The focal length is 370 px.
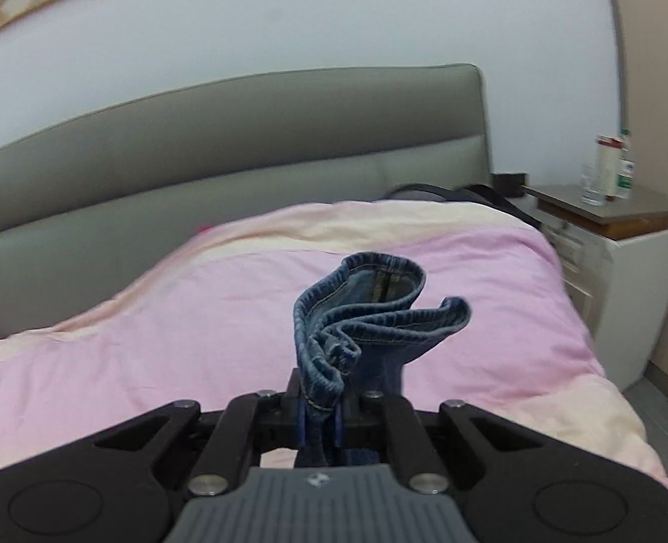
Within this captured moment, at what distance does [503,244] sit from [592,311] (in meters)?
0.513

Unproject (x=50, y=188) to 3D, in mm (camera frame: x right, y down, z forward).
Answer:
(-677, -207, 701)

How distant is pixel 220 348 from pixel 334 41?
79.6cm

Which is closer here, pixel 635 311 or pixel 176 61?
pixel 176 61

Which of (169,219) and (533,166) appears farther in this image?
(533,166)

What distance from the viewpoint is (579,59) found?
99.7 cm

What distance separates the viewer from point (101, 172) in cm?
72.2

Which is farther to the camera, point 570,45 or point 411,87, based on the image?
point 570,45

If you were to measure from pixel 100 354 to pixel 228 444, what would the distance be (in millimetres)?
608

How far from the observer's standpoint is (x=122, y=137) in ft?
2.344

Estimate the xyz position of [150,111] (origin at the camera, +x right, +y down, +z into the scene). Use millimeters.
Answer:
(-406, -363, 718)

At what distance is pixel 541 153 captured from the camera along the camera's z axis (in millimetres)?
1083

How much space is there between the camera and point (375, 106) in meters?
0.812

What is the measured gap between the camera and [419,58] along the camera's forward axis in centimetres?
90.2

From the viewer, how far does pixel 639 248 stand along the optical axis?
796 millimetres

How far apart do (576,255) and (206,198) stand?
3.200ft

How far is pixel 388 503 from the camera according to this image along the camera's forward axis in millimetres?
51
